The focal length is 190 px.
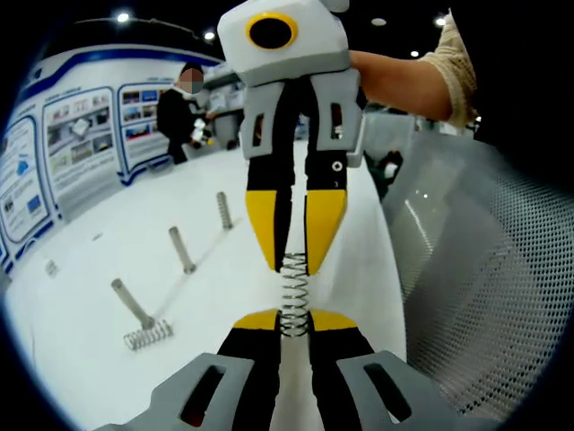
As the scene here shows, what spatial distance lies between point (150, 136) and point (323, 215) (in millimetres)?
2592

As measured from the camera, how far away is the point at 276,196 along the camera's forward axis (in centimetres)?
10.4

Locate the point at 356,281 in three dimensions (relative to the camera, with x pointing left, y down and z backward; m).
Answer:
(-0.067, 0.062, -0.177)

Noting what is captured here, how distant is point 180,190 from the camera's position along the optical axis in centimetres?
51.5

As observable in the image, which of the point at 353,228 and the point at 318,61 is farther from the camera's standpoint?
the point at 353,228

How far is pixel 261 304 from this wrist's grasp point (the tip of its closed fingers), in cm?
5.7

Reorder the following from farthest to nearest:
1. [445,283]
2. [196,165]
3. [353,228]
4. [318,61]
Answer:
[196,165] > [353,228] > [445,283] > [318,61]

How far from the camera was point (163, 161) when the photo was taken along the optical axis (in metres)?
2.005

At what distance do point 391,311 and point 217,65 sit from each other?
3.078 metres

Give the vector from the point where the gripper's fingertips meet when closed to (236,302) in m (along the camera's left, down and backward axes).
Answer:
(0.054, 0.019, -0.048)

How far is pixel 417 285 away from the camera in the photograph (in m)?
0.177

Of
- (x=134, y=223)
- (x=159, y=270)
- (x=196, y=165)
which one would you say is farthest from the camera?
(x=196, y=165)

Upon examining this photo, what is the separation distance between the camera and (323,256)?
9.9 cm

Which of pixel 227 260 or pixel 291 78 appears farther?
pixel 227 260

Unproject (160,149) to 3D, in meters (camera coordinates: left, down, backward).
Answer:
(1.674, -0.909, -1.911)

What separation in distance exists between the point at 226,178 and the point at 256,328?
1.848 ft

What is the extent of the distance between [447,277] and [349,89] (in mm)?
190

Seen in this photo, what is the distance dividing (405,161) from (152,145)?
8.421 ft

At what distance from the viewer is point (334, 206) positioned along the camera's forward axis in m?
0.093

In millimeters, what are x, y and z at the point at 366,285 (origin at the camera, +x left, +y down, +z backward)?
(-76, 65, -171)

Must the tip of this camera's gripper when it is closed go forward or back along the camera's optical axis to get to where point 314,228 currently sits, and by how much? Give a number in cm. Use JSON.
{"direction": "back", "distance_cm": 1.9}

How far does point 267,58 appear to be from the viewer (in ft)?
0.270

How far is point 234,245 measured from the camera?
0.247 meters

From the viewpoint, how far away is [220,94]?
85.08 inches

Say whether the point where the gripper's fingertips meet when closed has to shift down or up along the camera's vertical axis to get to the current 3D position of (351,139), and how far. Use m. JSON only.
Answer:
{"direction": "up", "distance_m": 0.102}

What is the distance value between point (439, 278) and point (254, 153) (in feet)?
0.693

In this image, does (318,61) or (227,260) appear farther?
(227,260)
